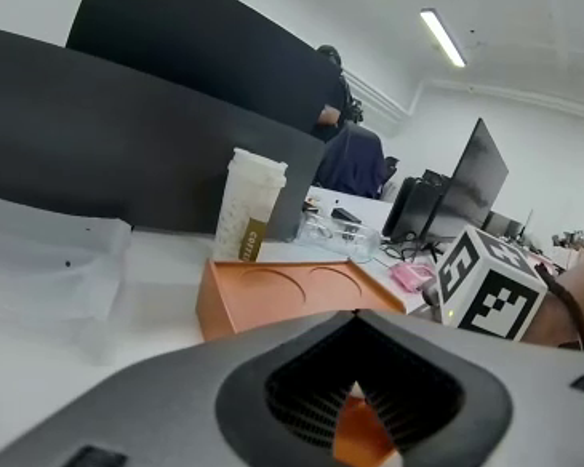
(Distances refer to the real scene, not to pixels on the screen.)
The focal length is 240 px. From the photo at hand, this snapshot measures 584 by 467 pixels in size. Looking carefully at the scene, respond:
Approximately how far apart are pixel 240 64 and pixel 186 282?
0.46m

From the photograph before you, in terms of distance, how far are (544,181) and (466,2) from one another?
2829mm

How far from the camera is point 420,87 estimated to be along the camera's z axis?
3610 millimetres

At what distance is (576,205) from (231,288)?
423.2 cm

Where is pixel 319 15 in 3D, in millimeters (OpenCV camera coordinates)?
(222, -3083, 2582)

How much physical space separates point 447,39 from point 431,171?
2.03 metres

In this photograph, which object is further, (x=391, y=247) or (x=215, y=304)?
(x=391, y=247)

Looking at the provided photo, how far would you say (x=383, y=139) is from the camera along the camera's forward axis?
4.35 meters

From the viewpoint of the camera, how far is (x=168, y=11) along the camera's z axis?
1.142 feet

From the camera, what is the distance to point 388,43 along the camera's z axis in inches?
121.33

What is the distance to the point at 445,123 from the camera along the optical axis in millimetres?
3379

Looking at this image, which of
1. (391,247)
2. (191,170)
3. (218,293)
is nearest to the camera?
(218,293)

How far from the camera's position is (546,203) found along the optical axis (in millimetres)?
2237

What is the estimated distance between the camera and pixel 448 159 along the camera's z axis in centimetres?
339.7

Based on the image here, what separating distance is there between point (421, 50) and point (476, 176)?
4500mm

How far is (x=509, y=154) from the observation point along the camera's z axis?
2.60 m

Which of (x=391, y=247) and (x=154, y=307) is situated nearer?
(x=154, y=307)

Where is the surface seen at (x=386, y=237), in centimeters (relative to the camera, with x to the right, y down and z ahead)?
(34.2, 2.2, 84.3)

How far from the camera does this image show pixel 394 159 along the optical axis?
3697 mm

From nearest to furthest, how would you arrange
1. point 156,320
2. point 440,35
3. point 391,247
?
point 156,320
point 391,247
point 440,35

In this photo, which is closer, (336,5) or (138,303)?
(138,303)

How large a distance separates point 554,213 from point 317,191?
360.9 cm

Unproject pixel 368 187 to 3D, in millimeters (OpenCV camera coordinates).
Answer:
(527, -311, 1591)
